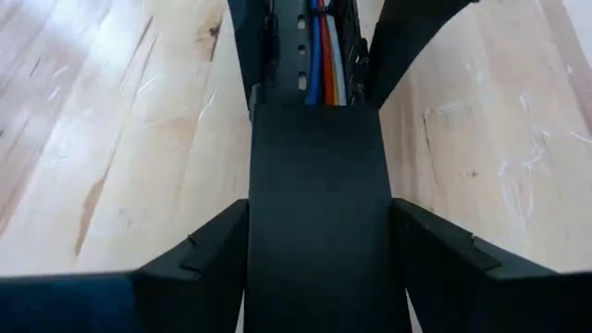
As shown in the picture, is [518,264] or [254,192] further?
[254,192]

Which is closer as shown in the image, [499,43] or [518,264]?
[518,264]

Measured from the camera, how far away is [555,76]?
7.04 inches

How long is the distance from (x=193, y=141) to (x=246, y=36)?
7.5cm

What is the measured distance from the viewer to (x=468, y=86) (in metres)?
0.178

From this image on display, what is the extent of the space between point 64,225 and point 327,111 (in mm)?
142

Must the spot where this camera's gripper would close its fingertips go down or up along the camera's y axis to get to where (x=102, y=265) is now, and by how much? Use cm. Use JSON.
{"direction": "down", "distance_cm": 2.8}

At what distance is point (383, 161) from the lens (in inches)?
4.19

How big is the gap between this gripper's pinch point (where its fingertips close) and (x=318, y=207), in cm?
1.4

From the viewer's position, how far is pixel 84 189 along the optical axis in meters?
0.157

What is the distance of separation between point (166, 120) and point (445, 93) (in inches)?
6.46

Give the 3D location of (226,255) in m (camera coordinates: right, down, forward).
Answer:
(-0.016, 0.021, 0.072)

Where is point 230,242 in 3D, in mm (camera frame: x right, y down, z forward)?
(-16, 19, 75)

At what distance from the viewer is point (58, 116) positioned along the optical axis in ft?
0.583

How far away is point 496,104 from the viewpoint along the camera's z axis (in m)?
0.172

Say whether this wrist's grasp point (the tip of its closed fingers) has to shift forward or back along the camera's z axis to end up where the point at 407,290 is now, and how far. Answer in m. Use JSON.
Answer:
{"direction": "back", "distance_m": 0.018}

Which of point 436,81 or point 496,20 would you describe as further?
point 496,20

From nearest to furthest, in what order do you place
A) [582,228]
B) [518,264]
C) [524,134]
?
[518,264]
[582,228]
[524,134]

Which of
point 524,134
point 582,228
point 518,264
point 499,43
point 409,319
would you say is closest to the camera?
point 518,264

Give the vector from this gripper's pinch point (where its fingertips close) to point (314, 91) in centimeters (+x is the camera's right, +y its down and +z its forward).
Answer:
(-0.2, -4.9, 1.3)

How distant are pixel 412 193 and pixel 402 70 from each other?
0.060 metres

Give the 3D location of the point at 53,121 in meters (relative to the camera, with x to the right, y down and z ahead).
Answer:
(-0.142, -0.027, 0.176)

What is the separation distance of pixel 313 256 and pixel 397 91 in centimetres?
12.7

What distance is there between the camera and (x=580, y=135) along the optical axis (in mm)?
161

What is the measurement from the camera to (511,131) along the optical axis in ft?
0.538

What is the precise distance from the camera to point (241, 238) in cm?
8.6

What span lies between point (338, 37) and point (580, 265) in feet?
0.491
